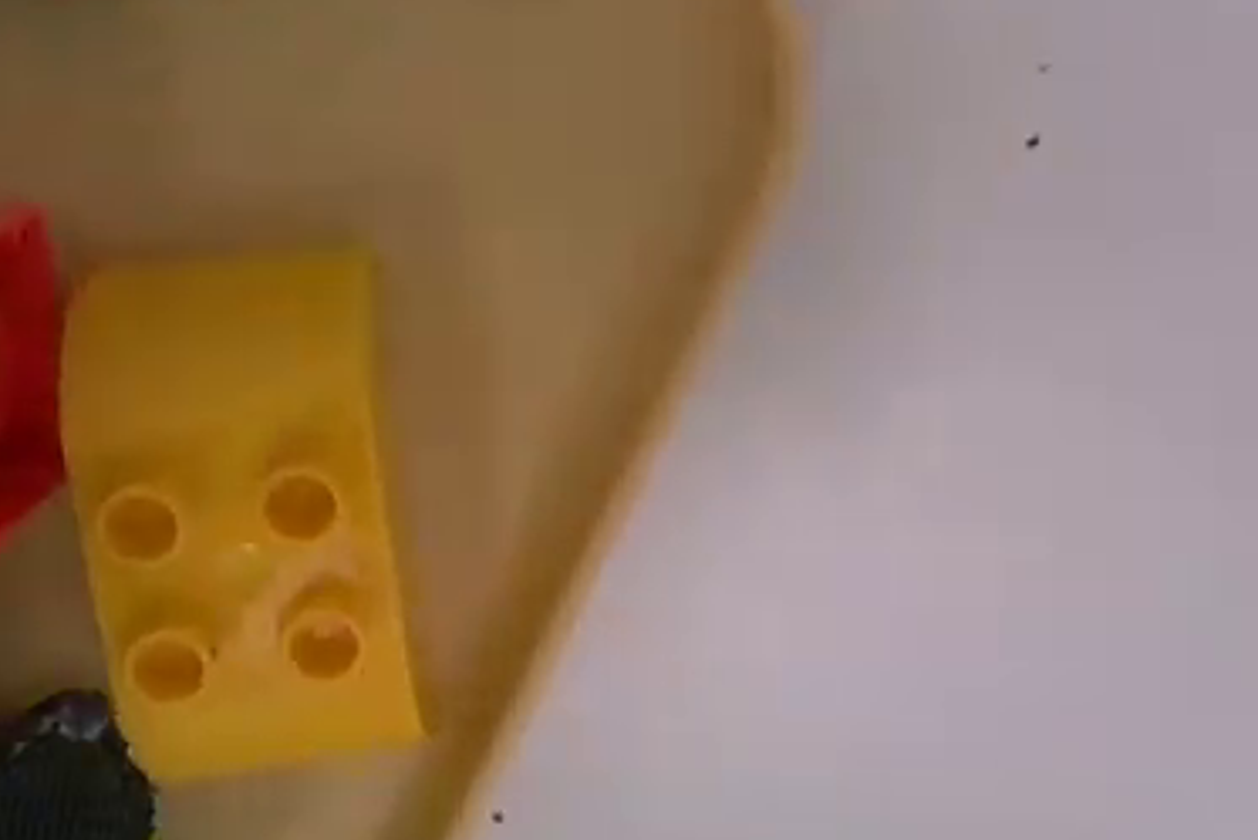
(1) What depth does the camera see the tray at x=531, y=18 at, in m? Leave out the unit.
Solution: 0.154
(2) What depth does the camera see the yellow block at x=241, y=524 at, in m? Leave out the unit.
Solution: 0.140
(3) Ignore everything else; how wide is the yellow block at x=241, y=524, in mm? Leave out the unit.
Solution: 30
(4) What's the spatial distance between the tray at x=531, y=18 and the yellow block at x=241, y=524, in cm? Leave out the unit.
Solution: 6.5
